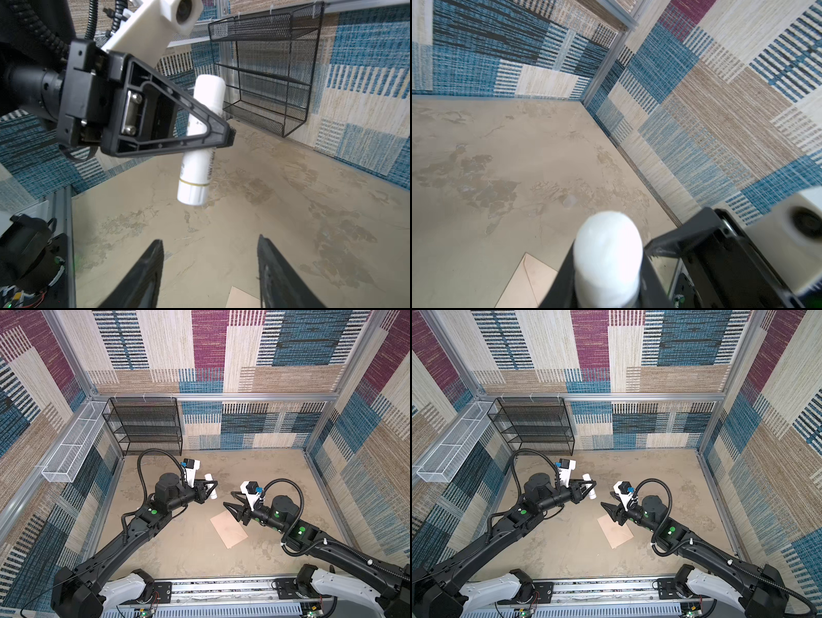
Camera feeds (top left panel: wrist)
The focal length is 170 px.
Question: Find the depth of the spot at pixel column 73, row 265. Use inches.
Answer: ~15.7 in

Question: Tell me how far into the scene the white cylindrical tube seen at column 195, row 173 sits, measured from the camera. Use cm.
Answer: ~12.9 cm

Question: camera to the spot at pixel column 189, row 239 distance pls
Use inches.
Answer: ~15.8 in

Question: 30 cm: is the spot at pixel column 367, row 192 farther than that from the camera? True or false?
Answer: true

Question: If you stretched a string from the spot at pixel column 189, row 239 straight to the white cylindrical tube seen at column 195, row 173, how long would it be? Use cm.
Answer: ~32.3 cm

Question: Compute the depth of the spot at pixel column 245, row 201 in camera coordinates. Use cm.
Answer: ~45.8 cm

